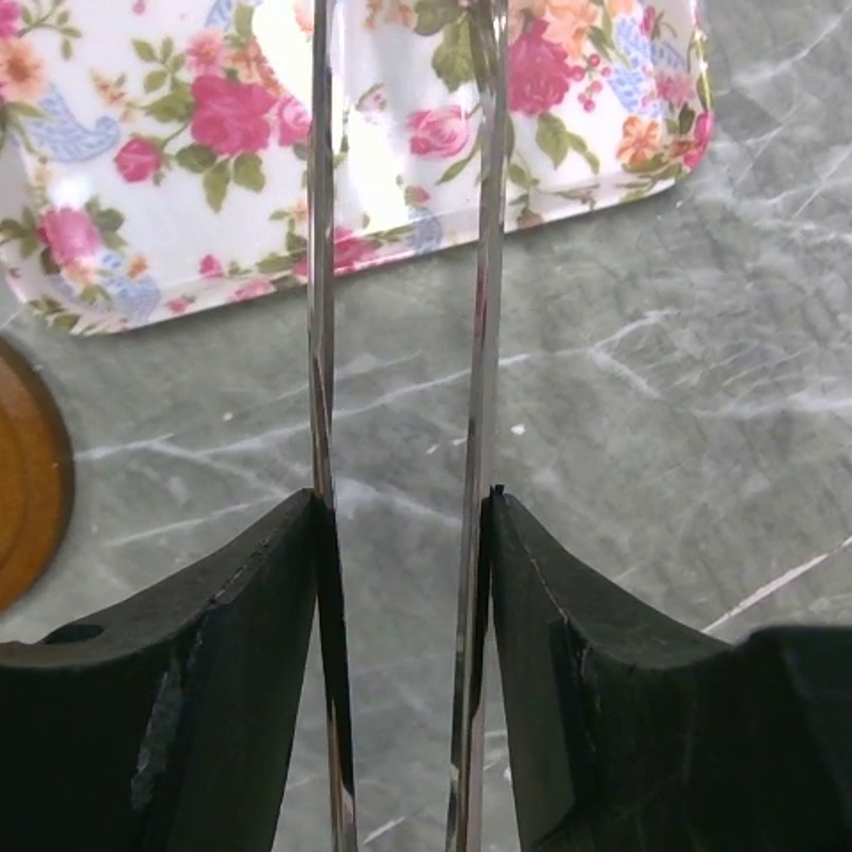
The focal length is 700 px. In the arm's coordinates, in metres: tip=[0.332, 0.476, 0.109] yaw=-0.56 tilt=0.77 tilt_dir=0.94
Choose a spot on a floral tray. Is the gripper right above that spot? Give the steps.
Floral tray: at (134, 132)
Where the gripper would land: (396, 450)
Offset right in the image ≈ -0.079 m
Offset up in the image ≈ 0.098 m
Image right, in the arm's axes = (cos(yaw), sin(yaw)) = (cos(-0.56), sin(-0.56)) = (0.847, -0.531)
Image up, in the arm's axes = (-sin(yaw), cos(yaw)) = (0.531, 0.847)
Move = offset right × image right + offset up × image up = -0.079 × (0.847, -0.531) + 0.098 × (0.531, 0.847) = (-0.015, 0.125) m
Target = tip + move = (0.332, 0.476) + (-0.015, 0.125) = (0.317, 0.601) m
Length of the move = √((-0.015)² + 0.125²) = 0.126 m
Lined up (within 0.02 m)? 0.126 ≥ 0.02, so no
